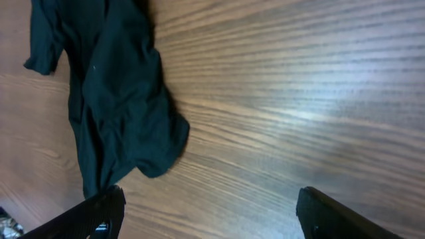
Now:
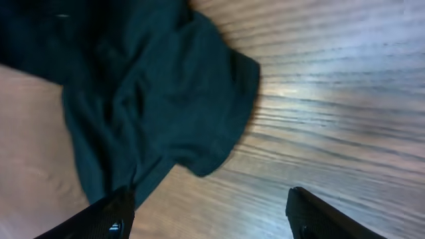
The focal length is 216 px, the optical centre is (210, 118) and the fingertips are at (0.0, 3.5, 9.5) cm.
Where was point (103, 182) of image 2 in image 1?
[95, 169]
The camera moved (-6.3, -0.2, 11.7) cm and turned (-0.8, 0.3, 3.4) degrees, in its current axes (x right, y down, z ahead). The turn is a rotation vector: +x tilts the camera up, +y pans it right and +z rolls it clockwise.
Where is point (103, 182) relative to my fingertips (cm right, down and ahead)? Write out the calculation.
Same point in image 1: (95, 169)
Lens distortion: small
With the camera's turn undone = (95, 169) rotated by (0.8, -0.3, -3.4) degrees = (97, 173)
Parallax in y = 173 - 182 = -9 px, too small to triangulate
Estimated depth ~ 27.0 cm
Right of the camera = (x - centre x) * depth / focal length = (103 - 210) * 27.0 / 216 = -13.4 cm
Down from the camera = (y - centre y) * depth / focal length = (182 - 118) * 27.0 / 216 = 8.0 cm
Offset = (right, down, depth) - fingertips = (-13.4, 8.0, 27.0) - (0.0, 3.5, 9.5) = (-13.4, 4.5, 17.5) cm
Would closing now pinch that exact spot? no
